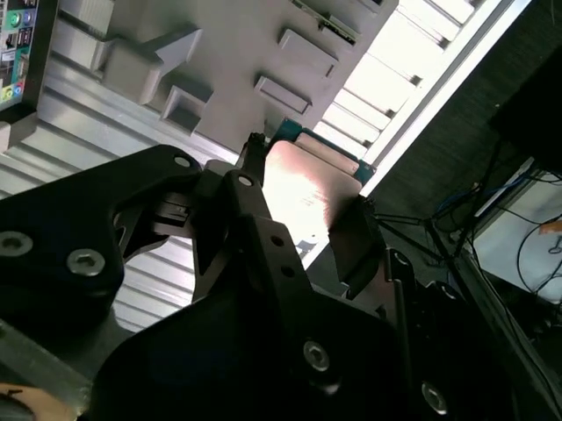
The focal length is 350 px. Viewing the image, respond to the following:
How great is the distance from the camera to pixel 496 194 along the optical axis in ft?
3.587

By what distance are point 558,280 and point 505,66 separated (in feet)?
3.045

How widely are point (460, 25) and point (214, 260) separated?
1.128 feet

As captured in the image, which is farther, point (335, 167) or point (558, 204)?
point (558, 204)

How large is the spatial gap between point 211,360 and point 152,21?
1.118 ft

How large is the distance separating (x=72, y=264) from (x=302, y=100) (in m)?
0.311

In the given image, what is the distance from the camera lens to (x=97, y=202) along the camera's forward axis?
0.078 metres

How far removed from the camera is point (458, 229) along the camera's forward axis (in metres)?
1.393

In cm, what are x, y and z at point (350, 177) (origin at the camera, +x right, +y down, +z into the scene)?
(2.9, -1.3, 14.2)

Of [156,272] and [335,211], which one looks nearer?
[335,211]

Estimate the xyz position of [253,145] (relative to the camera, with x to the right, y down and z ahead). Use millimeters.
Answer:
(-10, -25, 138)

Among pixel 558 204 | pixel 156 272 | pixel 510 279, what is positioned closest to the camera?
pixel 156 272

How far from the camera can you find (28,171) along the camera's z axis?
1.356 ft

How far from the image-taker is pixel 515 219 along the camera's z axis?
1265mm

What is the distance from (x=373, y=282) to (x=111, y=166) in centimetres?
8.5

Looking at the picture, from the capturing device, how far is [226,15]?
0.313m

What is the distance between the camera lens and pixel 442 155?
1.292 meters

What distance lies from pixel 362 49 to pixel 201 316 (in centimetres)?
32.1

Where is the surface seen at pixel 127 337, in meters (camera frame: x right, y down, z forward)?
(-0.029, 0.024, 0.066)

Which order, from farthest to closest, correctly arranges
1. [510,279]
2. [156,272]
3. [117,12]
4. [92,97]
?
[510,279] → [156,272] → [92,97] → [117,12]

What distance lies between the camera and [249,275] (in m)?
0.079

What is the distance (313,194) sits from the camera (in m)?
0.146

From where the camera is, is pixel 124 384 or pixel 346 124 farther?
pixel 346 124
